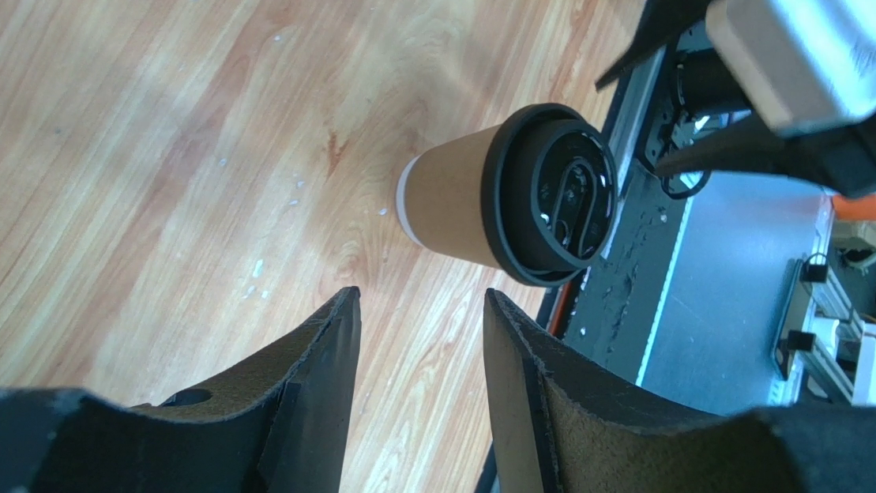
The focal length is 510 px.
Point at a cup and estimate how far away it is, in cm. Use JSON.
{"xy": [505, 194], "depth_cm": 22.5}
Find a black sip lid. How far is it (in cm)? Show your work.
Location: (547, 194)
Edges: (549, 103), (549, 286)
Size in pixels = 286 - 103 = 183 px
Real size ≈ 8.5 cm
Depth = focal length · real size / size in pixels = 510 · 8.5 / 183 = 23.7 cm
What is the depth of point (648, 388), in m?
0.488
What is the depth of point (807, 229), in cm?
77.1
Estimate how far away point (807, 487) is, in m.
0.029
